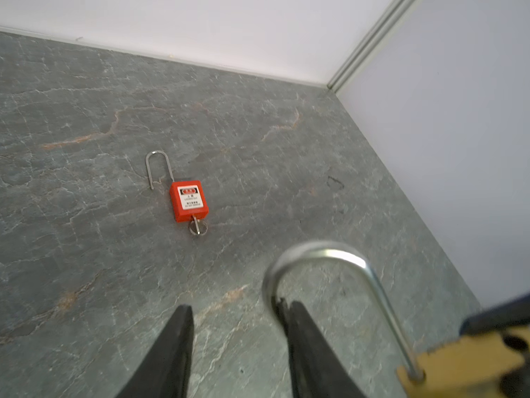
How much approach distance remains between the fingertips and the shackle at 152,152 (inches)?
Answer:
10.0 in
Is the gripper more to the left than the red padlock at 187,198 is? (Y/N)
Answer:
N
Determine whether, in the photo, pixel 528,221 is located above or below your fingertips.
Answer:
above
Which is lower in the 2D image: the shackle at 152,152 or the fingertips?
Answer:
the fingertips
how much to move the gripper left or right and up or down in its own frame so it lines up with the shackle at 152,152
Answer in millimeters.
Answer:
112 mm to the left, 24 mm down
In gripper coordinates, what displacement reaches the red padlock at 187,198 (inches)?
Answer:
2.2 in to the left, 2.3 in down, 7.7 in forward
